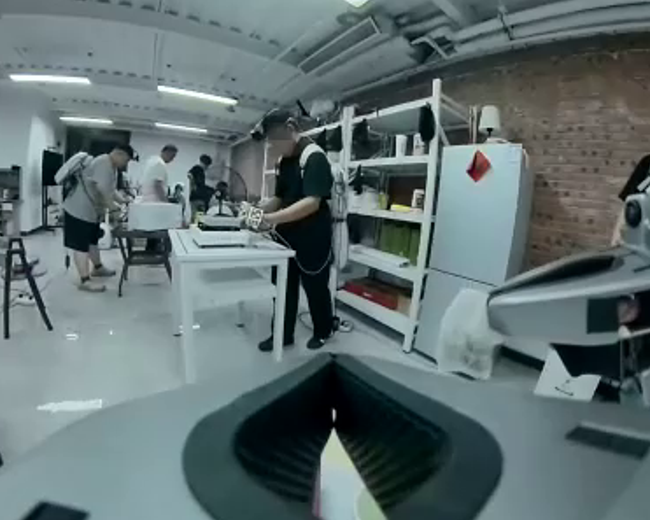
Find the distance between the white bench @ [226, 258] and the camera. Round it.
1.2 m
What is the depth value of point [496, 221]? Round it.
1.4 m
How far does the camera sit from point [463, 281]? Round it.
1.6 m
